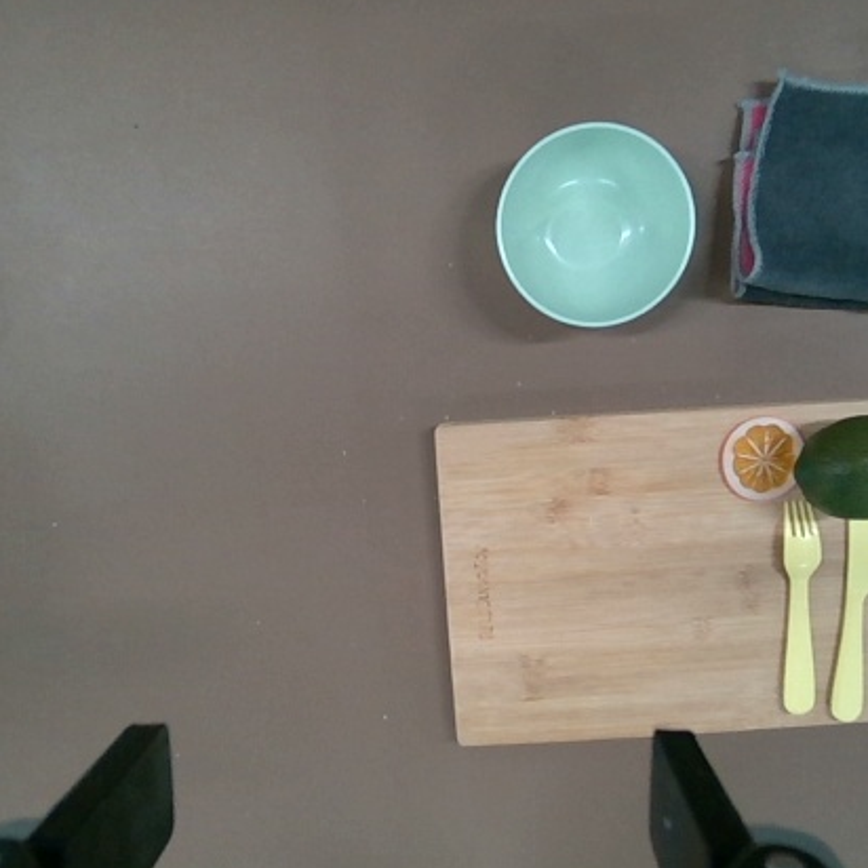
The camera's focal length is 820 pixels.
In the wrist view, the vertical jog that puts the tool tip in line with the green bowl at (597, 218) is 16.8 cm up.
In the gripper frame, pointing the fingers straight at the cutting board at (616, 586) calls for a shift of 11.5 cm right and 8.2 cm down.
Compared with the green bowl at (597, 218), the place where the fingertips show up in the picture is lower.
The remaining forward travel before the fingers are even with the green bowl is 38.5 cm.
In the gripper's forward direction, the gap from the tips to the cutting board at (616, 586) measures 40.3 cm.
